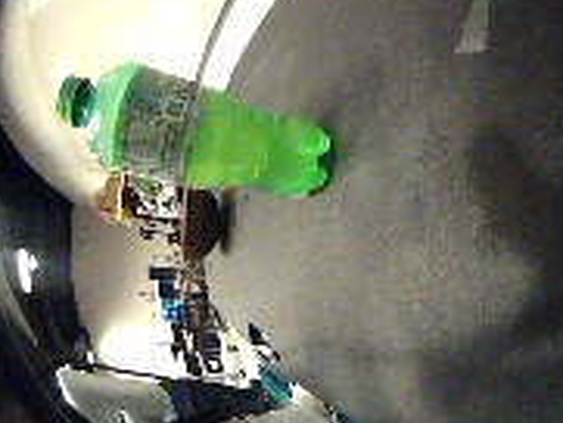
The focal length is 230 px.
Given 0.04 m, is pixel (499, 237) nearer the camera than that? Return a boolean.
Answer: False
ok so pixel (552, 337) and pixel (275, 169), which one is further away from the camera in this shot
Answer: pixel (275, 169)
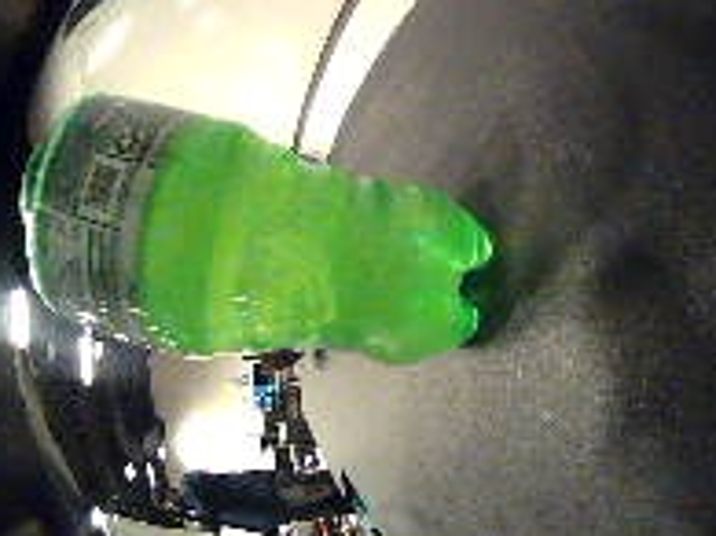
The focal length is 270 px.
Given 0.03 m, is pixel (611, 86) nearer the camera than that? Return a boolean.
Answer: False
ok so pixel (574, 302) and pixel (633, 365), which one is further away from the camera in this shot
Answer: pixel (574, 302)
